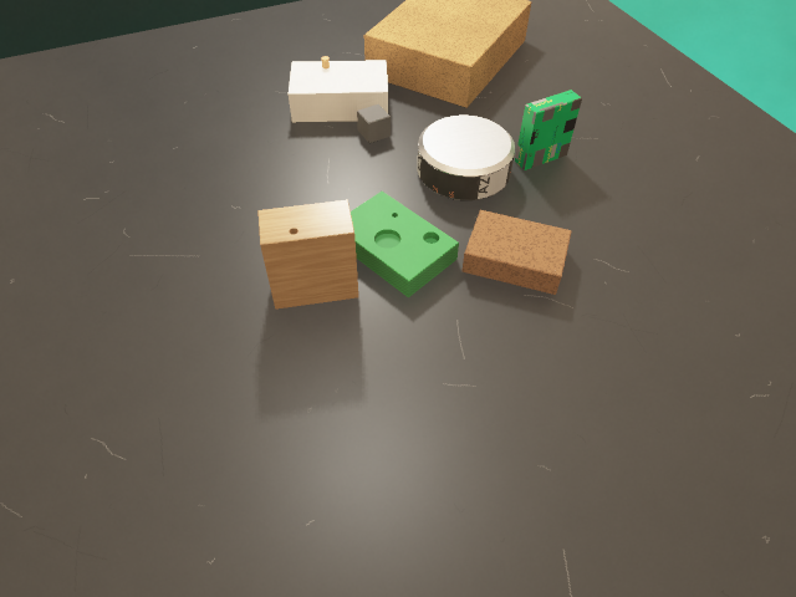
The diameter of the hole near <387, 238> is 0.021 m.
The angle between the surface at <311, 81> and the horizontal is 0 deg.
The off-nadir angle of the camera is 39 deg.
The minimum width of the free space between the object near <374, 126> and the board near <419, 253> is 0.091 m.
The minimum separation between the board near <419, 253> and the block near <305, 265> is 0.007 m.
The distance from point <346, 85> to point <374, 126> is 0.056 m.
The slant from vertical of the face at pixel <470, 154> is 90 deg.
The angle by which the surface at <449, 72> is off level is 90 deg.
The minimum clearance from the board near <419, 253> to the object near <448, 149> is 0.043 m.
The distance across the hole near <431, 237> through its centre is 0.013 m.
